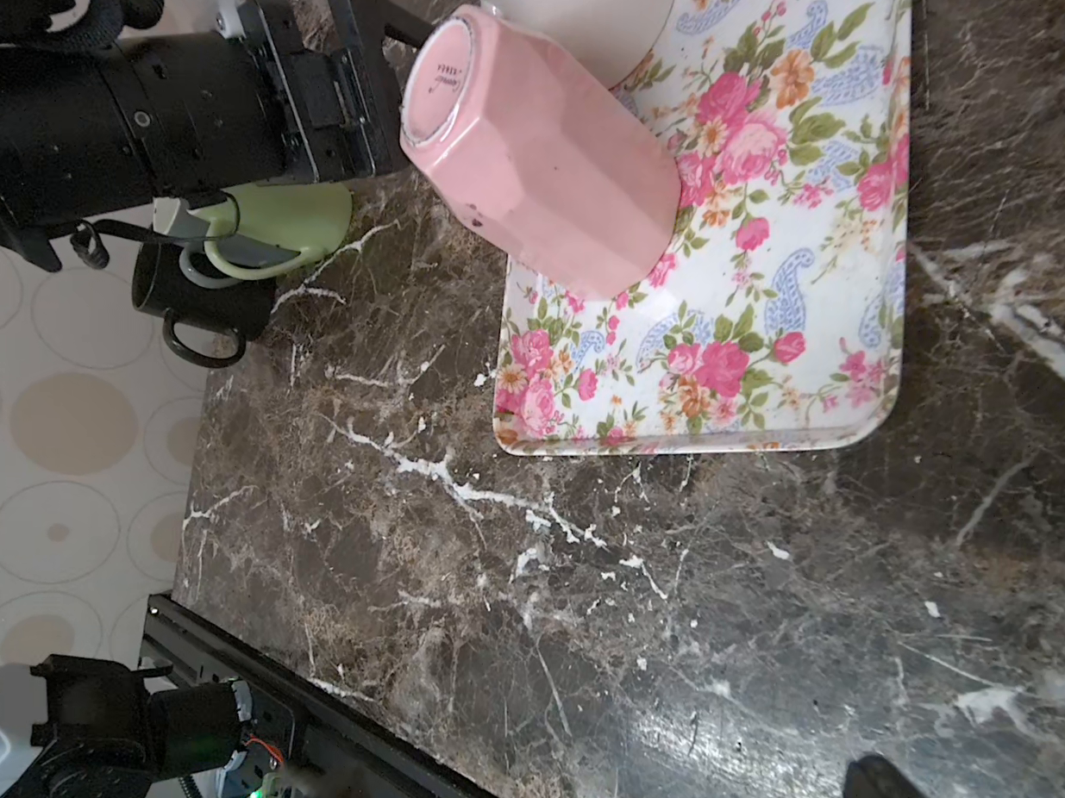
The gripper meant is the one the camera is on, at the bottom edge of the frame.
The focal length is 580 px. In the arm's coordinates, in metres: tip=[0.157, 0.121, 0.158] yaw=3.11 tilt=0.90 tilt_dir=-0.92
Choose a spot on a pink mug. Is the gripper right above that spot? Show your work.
Pink mug: pixel (552, 172)
Going straight down, the gripper lands at: (863, 671)
Error right in the picture ≈ -0.090 m
Error up in the picture ≈ 0.189 m
Picture right, in the arm's axes = (cos(yaw), sin(yaw)) = (cos(3.11), sin(3.11)) = (-1.000, 0.032)
Picture up, in the arm's axes = (-sin(yaw), cos(yaw)) = (-0.032, -1.000)
Move = error right × picture right + error up × picture up = -0.090 × (-1.000, 0.032) + 0.189 × (-0.032, -1.000) = (0.084, -0.192) m
Target = tip + move = (0.157, 0.121) + (0.084, -0.192) = (0.241, -0.071) m
Distance to move = √(0.084² + (-0.192)²) = 0.210 m
Lined up (within 0.02 m)? 0.210 ≥ 0.02, so no
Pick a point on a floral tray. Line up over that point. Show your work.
Floral tray: pixel (742, 352)
Going straight down, the gripper lands at: (863, 671)
Error right in the picture ≈ -0.040 m
Error up in the picture ≈ 0.123 m
Picture right, in the arm's axes = (cos(yaw), sin(yaw)) = (cos(3.11), sin(3.11)) = (-1.000, 0.032)
Picture up, in the arm's axes = (-sin(yaw), cos(yaw)) = (-0.032, -1.000)
Move = error right × picture right + error up × picture up = -0.040 × (-1.000, 0.032) + 0.123 × (-0.032, -1.000) = (0.036, -0.124) m
Target = tip + move = (0.157, 0.121) + (0.036, -0.124) = (0.193, -0.003) m
Distance to move = √(0.036² + (-0.124)²) = 0.129 m
Lined up to begin with (within 0.02 m)? 0.129 ≥ 0.02, so no
